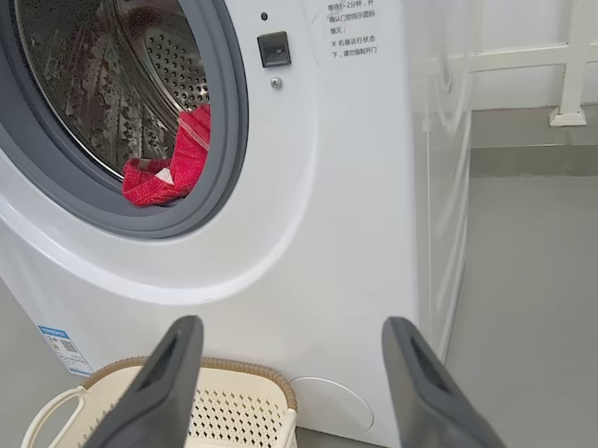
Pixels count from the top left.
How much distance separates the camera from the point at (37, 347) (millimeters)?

around 812 millimeters

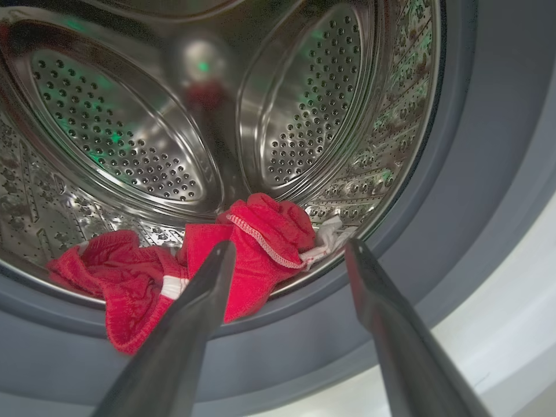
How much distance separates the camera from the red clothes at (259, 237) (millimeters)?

around 199 millimeters

